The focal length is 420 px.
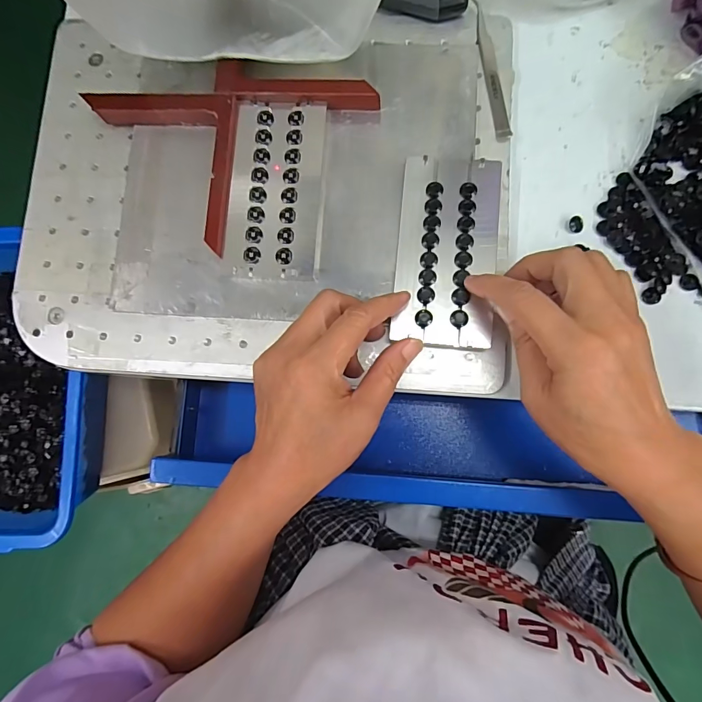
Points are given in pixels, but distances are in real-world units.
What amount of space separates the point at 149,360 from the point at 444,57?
0.30 metres

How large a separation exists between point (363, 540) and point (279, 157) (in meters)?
0.27

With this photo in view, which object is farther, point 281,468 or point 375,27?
point 375,27

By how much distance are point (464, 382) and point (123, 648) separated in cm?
25.4

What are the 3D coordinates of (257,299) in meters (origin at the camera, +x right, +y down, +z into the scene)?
(-0.063, -0.035, 0.281)

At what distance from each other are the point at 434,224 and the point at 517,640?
228 millimetres

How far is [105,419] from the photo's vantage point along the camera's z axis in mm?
546

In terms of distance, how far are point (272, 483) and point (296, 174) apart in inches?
7.90

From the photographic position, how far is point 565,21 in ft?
0.99

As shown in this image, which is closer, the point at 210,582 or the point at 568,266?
the point at 568,266

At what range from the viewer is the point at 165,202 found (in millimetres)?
298

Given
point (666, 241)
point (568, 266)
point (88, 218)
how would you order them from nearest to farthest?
point (568, 266) → point (666, 241) → point (88, 218)

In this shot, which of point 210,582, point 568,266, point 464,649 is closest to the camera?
point 464,649

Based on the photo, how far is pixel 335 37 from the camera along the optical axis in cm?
28.2

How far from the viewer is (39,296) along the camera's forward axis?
296 mm

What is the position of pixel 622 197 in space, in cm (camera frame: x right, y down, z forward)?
(18.0, -10.2, 27.6)

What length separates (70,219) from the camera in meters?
0.31

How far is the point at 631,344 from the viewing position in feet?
0.65

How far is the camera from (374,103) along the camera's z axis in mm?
284

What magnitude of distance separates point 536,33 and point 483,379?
255mm

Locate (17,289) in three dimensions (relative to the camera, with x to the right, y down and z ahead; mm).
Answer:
(-241, -45, 300)

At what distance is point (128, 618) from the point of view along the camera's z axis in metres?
0.25

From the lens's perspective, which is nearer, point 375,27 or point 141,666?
point 141,666
